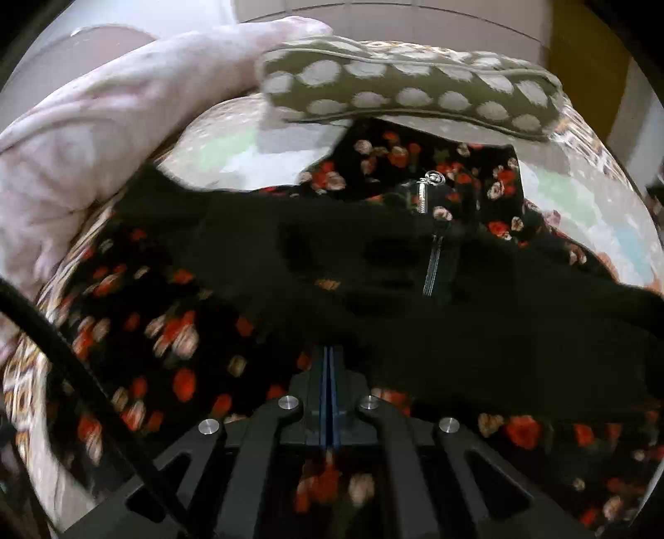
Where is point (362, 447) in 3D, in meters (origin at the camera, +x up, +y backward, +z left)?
(-0.047, -0.063, -0.010)

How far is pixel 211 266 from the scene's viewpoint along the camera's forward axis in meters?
0.13

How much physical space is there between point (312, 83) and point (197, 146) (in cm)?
19.2

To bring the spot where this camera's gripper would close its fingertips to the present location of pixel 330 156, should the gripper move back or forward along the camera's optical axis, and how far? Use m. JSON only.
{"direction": "forward", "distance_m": 0.045}

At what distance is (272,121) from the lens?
0.30 metres

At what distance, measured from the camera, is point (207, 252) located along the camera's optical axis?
5.44 inches

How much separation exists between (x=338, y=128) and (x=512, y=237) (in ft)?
0.75

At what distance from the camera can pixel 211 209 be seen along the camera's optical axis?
159 millimetres

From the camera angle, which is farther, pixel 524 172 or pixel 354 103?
pixel 354 103

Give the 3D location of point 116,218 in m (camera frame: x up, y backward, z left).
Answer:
(0.048, -0.133, 0.153)

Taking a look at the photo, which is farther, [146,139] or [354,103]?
[146,139]

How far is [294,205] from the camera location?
5.65 inches

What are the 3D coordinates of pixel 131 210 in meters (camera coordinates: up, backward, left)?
(0.054, -0.140, 0.144)

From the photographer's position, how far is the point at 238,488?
0.134 feet

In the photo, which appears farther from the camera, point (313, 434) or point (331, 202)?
point (331, 202)

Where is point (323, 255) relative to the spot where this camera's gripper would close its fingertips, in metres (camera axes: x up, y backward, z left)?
(0.052, -0.002, 0.003)

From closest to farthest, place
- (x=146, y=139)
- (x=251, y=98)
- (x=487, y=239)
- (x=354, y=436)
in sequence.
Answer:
(x=354, y=436) < (x=487, y=239) < (x=146, y=139) < (x=251, y=98)

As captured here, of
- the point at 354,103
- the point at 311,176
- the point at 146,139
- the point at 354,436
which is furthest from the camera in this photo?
the point at 146,139

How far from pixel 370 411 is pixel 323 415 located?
0.01 meters

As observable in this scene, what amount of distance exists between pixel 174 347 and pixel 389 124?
8.45 inches

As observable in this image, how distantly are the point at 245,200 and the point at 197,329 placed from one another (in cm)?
9.0

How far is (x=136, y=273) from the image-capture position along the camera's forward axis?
0.13 meters

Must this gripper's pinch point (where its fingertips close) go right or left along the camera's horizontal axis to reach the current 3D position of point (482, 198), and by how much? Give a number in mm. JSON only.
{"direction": "right", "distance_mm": 114}

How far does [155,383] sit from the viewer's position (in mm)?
93

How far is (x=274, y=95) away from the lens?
0.24 metres

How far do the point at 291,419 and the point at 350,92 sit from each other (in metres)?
0.30

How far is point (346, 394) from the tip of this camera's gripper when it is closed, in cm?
4.8
